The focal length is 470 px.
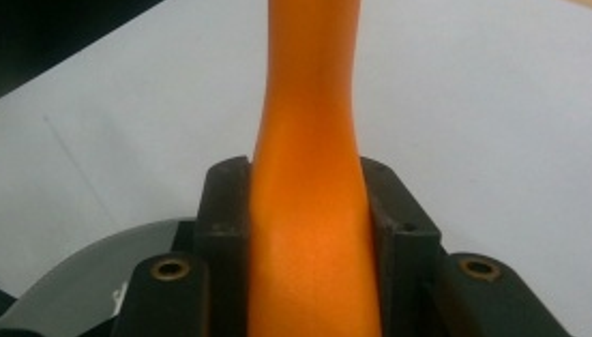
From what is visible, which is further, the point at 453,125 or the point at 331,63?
the point at 453,125

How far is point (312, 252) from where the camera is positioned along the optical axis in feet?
0.26

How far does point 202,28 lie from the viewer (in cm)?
33.9

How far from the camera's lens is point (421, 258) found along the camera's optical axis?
77 mm

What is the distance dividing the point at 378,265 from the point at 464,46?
24.4 centimetres

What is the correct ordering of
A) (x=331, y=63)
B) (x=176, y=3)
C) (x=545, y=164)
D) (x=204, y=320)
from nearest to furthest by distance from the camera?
(x=204, y=320), (x=331, y=63), (x=545, y=164), (x=176, y=3)

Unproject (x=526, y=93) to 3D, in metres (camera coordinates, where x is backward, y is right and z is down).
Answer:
(-0.262, 0.123, -0.040)

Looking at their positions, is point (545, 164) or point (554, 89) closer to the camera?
point (545, 164)

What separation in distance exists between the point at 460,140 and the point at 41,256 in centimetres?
23.0

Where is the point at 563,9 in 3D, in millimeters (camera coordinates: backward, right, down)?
(-298, 162, -97)

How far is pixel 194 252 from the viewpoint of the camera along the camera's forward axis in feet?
0.25

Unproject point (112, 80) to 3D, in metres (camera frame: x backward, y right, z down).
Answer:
(-0.319, -0.130, -0.062)

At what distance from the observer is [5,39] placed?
34.3 centimetres

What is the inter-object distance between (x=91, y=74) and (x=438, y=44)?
0.24 m

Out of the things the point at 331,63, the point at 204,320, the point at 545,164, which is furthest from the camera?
the point at 545,164

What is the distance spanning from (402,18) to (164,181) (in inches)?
7.37

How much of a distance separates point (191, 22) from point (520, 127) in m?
0.23

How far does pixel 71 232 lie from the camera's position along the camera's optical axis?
0.25m

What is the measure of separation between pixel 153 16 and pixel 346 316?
341 millimetres

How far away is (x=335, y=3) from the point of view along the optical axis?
0.299 feet

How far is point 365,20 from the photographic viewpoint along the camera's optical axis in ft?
1.04

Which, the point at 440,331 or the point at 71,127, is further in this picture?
the point at 71,127

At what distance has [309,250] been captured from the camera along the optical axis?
0.258 ft
